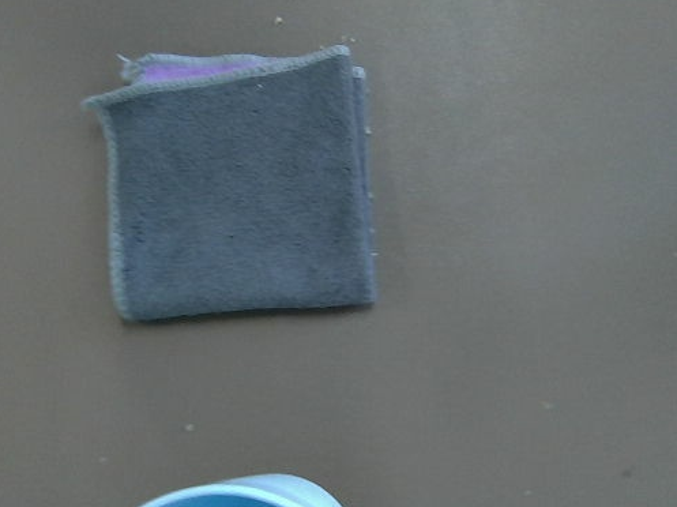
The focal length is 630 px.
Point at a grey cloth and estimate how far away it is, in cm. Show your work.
Location: (240, 207)
Endpoints: (109, 190), (367, 171)
Size in the image = sqrt((367 - 109)^2 + (190 - 171)^2) = 259 px
Physical size: about 12.6 cm
Distance = focal length * physical size / size in the image = 630 * 12.6 / 259 = 30.6 cm
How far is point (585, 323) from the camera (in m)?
0.288
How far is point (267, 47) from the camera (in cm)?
32.1
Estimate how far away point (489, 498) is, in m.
0.281
